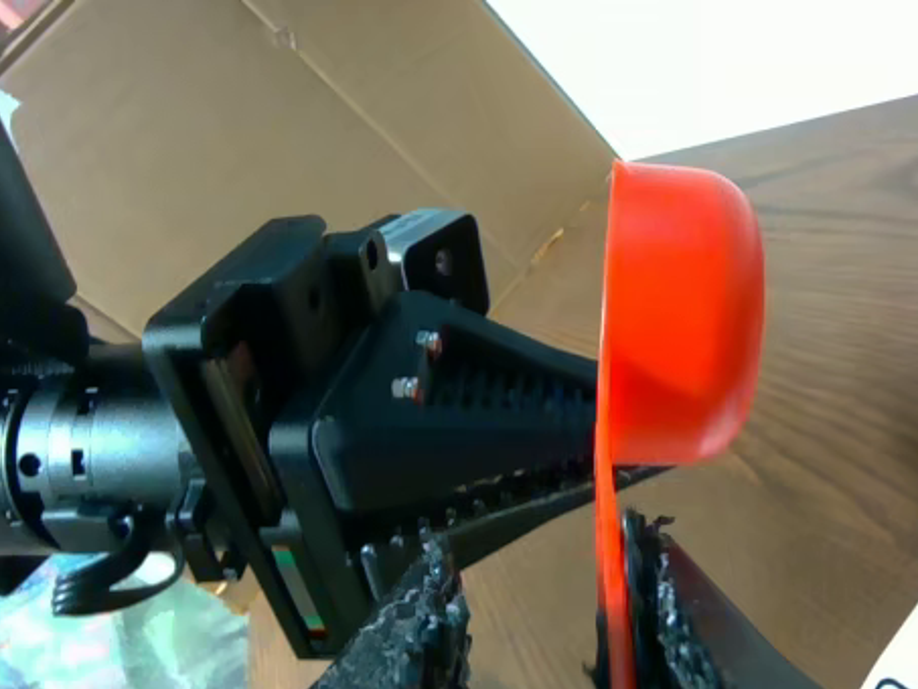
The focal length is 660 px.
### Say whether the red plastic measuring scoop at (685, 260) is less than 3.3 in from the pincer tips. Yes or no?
Yes.

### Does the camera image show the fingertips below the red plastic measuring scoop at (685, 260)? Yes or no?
Yes.

